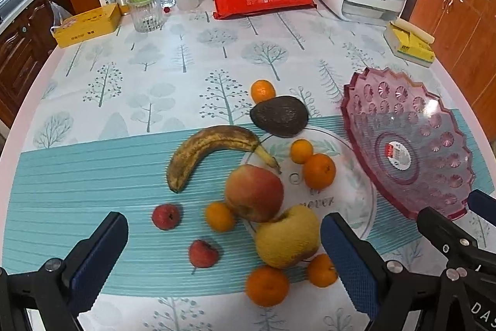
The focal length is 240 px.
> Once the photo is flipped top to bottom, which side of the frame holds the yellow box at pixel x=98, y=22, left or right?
left
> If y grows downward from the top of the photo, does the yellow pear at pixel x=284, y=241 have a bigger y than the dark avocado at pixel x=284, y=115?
yes
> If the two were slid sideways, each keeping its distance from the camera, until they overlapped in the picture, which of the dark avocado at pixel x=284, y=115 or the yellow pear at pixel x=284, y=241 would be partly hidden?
the dark avocado
